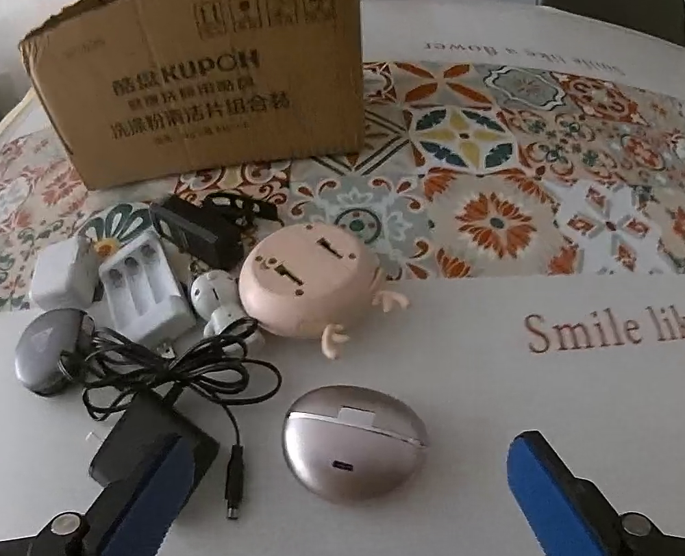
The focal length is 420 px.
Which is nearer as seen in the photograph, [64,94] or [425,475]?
[425,475]

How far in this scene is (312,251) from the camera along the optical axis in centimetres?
21.5

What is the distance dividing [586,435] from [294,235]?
0.187m

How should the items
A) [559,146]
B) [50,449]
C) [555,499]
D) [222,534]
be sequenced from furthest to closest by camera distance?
[559,146], [50,449], [222,534], [555,499]

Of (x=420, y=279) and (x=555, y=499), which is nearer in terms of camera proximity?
(x=555, y=499)

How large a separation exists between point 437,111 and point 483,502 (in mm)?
310

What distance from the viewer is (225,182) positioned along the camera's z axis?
0.304m

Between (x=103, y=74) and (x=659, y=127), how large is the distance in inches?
20.50

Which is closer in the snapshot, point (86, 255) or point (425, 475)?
point (425, 475)

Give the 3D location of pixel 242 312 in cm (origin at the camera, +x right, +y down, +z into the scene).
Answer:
(-5.1, 1.7, 21.4)

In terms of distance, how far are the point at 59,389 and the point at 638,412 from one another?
0.331m

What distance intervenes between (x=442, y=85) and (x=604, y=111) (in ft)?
0.578

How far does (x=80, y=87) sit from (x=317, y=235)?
200 mm

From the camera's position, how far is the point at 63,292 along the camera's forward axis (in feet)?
0.740

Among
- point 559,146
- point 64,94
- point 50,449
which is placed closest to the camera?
point 50,449

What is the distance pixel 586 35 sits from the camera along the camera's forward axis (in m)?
0.504

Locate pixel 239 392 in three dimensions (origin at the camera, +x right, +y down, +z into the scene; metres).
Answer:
(-0.053, 0.058, 0.206)

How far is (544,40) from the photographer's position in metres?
0.474

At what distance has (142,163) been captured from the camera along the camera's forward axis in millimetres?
292

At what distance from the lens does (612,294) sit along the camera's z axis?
0.747 feet

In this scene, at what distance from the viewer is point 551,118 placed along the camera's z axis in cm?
34.4

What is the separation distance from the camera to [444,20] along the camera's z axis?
0.503 metres

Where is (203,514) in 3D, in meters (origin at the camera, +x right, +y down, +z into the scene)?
(-0.067, 0.111, 0.170)
